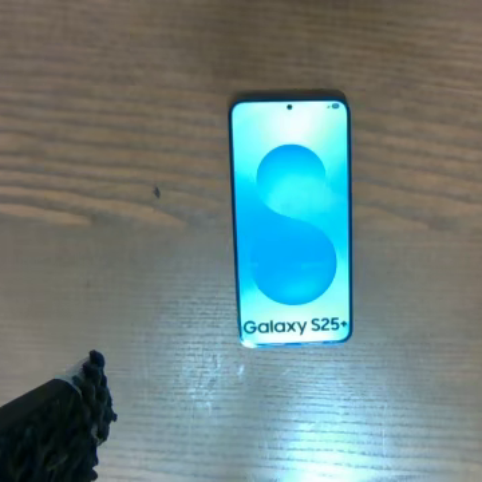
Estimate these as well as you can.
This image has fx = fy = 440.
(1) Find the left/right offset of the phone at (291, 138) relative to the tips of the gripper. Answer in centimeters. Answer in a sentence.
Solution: The left/right gap between the gripper fingers and the phone measures 0.8 centimetres to the left.
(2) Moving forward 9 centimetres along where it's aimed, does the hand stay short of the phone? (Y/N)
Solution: Y
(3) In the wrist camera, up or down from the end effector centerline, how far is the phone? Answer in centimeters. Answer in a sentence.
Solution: Seen from the wrist camera, the phone sits off the gripper axis vertically, at 1.1 centimetres up.
